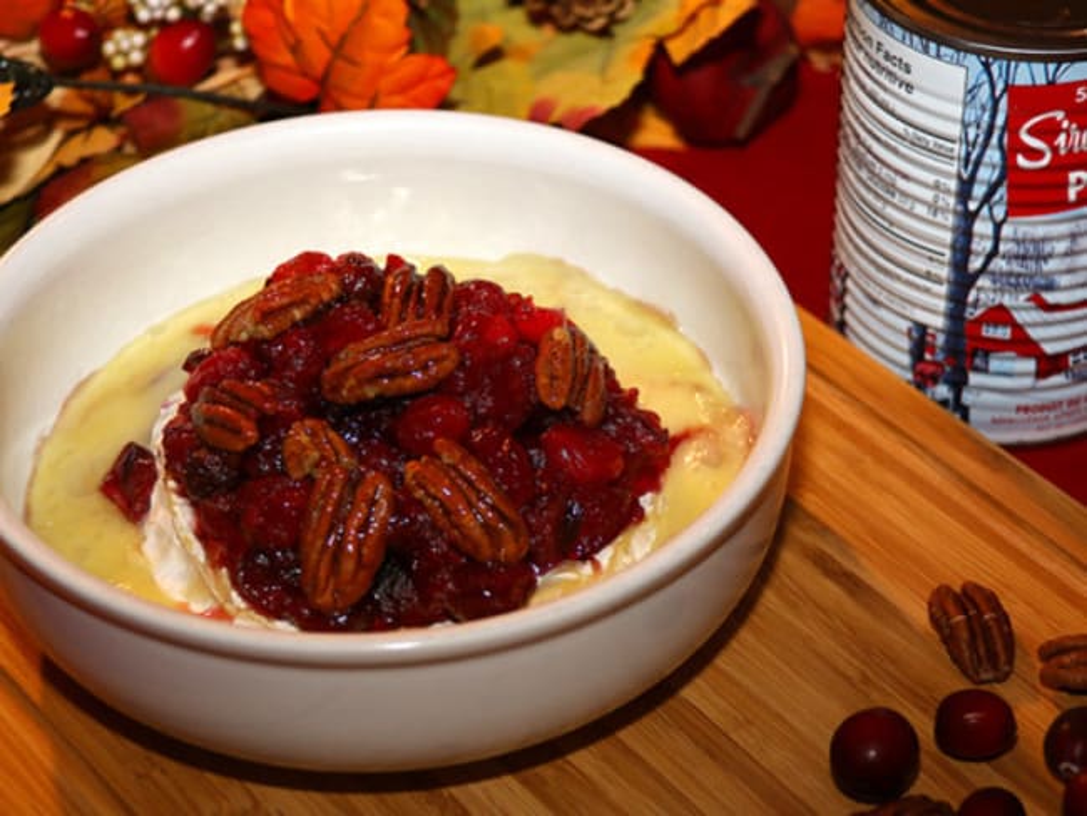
**Who is nearer to the camera, the point at (122, 22) or the cranberry sauce @ (395, 433)?**
cranberry sauce @ (395, 433)

**please estimate depth for the whole cranberry @ (875, 754)
(Unit: centimeters)**
50.9

**how far away is the pecan half @ (343, 535) from the camera in this shot
(Unit: centimeters)**
49.3

**How far off is the point at (365, 393) from whoever took this picture, in centimeters?**
51.7

**I'd like to know the distance between the whole cranberry @ (875, 754) and the cranberry sauce @ (395, 433). (Unit: centimeters)**
11.6

**How far is the point at (122, 22) away from the pecan half @ (343, 535), in centimeters?**
26.9

